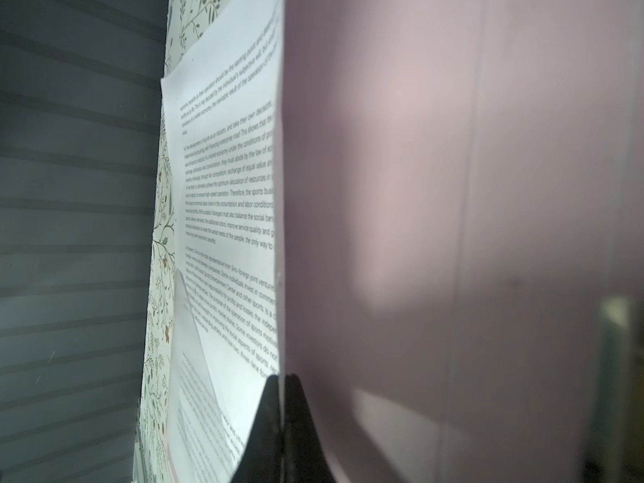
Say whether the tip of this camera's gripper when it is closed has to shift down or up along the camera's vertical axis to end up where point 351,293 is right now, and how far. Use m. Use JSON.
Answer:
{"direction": "up", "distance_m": 0.033}

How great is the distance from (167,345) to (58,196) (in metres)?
0.237

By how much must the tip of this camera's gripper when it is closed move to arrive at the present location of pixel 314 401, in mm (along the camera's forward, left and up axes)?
(9, -11, -7)

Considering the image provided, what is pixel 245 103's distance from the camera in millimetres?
125

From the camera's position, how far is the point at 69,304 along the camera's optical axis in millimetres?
348

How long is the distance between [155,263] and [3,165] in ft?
0.651

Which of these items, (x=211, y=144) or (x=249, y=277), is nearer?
(x=249, y=277)

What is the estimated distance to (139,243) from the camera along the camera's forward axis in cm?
38.6

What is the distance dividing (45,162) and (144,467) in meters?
0.426

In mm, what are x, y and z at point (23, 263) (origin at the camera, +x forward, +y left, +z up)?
(301, 387, -27)

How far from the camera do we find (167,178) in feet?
0.936

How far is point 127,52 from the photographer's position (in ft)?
1.027

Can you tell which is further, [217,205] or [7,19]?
[7,19]

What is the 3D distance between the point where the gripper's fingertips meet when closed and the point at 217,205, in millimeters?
102

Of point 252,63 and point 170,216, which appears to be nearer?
point 252,63

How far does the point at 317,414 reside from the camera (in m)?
0.103

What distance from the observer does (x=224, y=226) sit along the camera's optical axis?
0.146 metres

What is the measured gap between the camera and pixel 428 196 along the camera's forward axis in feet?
0.218

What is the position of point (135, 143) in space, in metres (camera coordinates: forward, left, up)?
(0.346, 0.262, 0.130)

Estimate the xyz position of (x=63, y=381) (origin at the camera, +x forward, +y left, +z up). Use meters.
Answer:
(0.371, 0.399, -0.203)

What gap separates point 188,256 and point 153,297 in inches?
7.69

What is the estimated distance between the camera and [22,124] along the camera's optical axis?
0.874 ft

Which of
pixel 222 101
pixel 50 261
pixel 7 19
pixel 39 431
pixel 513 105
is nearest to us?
pixel 513 105

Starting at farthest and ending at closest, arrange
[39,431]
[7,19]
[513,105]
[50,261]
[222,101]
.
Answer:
[39,431]
[50,261]
[7,19]
[222,101]
[513,105]

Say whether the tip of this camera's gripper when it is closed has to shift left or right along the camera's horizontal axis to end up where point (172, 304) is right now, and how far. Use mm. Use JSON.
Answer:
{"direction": "left", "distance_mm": 142}

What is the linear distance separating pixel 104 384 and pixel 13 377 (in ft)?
0.389

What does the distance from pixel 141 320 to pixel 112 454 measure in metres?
0.261
